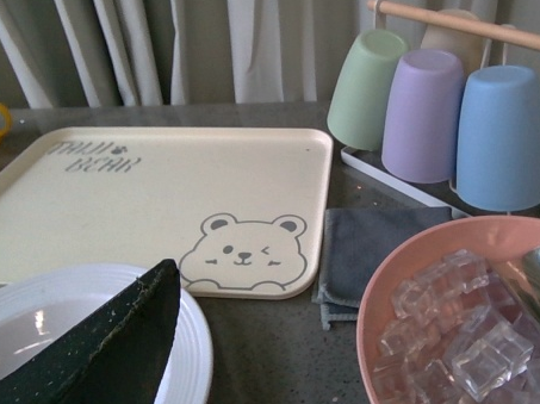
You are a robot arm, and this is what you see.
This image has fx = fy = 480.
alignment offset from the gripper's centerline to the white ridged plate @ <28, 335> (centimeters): left 23.8, down 21.1
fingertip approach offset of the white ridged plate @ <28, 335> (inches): 6.4
